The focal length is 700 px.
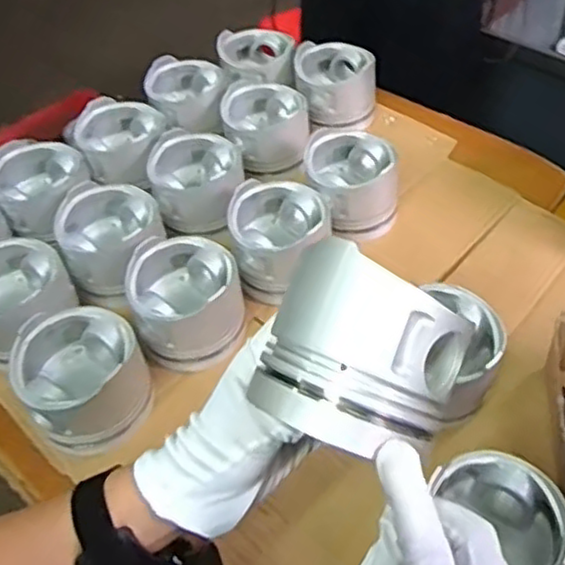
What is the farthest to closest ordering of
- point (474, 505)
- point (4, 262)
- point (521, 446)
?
point (4, 262)
point (521, 446)
point (474, 505)

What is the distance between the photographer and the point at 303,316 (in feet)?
1.240

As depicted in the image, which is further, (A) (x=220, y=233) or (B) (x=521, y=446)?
(A) (x=220, y=233)

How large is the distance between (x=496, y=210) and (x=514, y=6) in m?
1.109

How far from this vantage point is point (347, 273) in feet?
1.205

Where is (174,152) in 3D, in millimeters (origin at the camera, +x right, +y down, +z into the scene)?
(-124, -150, 814)

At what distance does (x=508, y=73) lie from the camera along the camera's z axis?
1.393 m

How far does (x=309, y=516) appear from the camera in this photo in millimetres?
592

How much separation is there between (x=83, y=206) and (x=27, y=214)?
65 millimetres

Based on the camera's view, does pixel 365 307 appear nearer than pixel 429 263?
Yes

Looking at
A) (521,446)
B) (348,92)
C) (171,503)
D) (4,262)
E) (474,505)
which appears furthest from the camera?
(348,92)

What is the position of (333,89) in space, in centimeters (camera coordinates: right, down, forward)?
(6.4, -24.3, 87.0)

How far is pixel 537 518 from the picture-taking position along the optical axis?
0.545 m

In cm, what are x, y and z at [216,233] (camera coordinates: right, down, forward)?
(-7.1, -5.4, 77.1)

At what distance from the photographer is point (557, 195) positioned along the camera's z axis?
2.640 feet

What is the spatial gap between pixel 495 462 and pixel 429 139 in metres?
0.475

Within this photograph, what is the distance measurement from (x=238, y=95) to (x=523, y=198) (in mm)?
367

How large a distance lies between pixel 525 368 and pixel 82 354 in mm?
418

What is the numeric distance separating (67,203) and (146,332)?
168 mm

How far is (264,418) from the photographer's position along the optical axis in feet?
1.281

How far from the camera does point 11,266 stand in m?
0.739

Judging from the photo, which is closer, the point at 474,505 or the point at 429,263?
the point at 474,505

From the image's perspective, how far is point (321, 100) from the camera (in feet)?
2.955
